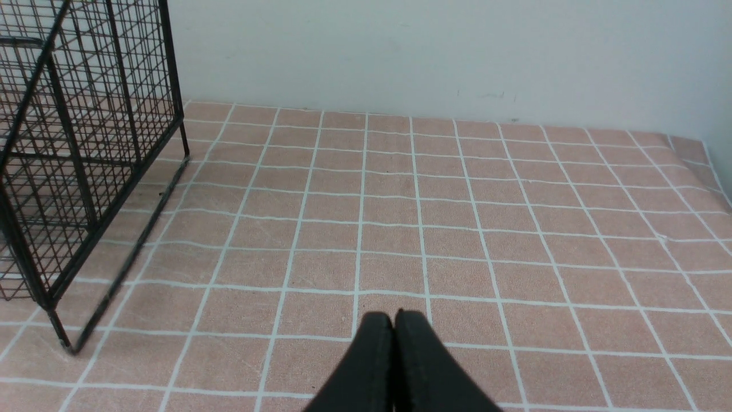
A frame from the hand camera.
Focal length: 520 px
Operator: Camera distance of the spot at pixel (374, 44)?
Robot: approx. 55.1 cm
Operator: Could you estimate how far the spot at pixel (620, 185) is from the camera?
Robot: approx. 50.4 cm
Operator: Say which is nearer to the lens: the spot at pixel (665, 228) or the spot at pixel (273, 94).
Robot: the spot at pixel (665, 228)
